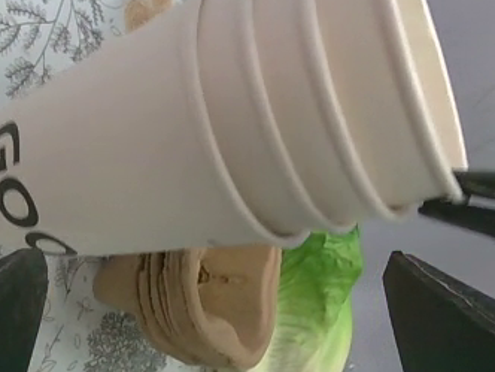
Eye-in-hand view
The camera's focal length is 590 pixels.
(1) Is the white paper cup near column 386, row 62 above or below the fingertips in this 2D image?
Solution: above
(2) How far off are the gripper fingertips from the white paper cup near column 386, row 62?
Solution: 6.4 cm
